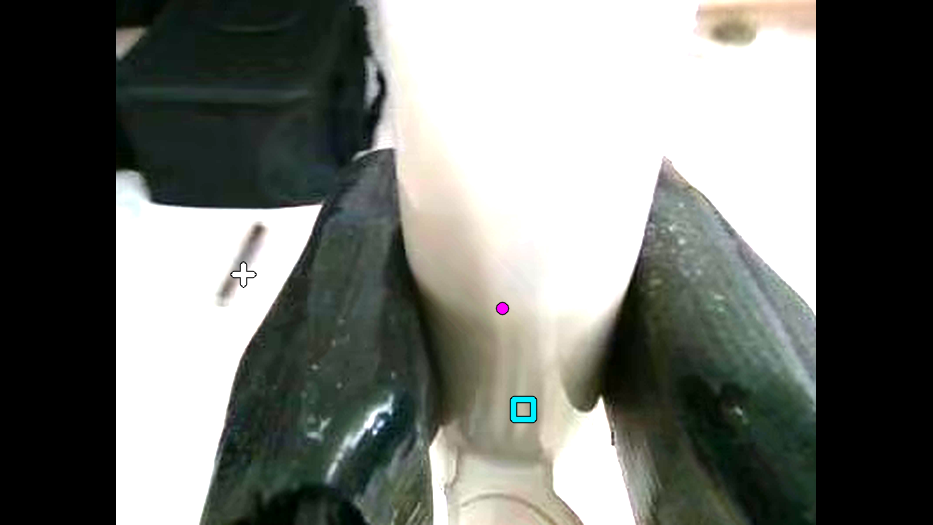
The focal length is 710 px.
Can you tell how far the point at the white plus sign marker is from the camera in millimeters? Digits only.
1087

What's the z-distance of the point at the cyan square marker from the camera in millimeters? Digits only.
74

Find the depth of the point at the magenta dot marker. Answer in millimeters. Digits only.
64

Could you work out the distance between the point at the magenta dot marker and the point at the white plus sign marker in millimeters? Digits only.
1080

